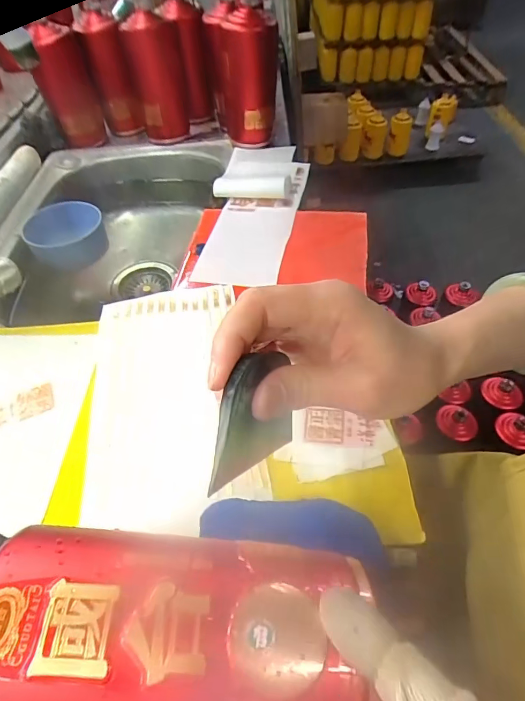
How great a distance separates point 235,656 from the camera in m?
0.17

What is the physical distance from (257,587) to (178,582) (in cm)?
3.4

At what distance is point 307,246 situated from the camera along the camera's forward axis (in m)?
0.53

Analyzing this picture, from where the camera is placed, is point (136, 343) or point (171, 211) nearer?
point (136, 343)

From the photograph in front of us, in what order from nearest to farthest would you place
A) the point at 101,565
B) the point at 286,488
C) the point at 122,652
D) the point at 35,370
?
1. the point at 122,652
2. the point at 101,565
3. the point at 286,488
4. the point at 35,370

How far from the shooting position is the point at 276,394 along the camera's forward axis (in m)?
0.19

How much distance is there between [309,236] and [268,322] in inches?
14.69

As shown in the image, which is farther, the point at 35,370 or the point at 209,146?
the point at 209,146

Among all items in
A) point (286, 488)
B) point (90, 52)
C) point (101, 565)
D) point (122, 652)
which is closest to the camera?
point (122, 652)

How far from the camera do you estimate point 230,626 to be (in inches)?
6.69

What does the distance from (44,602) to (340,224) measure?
50.3 centimetres

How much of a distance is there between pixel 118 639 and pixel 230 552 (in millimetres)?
59

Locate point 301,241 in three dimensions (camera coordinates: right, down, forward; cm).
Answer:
(5.0, -13.7, 53.5)

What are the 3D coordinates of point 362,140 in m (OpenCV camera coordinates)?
(0.518, -1.082, 2.192)

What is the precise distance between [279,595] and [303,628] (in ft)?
0.05

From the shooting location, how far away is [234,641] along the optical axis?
0.549ft

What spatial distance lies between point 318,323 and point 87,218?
0.54 meters

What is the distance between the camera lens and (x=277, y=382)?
0.20 metres

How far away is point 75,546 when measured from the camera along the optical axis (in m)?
0.19

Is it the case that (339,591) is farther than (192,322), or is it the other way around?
(192,322)

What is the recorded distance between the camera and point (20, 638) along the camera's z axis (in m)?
0.16

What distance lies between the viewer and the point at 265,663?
6.54 inches

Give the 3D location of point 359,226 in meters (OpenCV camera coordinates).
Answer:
(0.124, -0.159, 0.547)
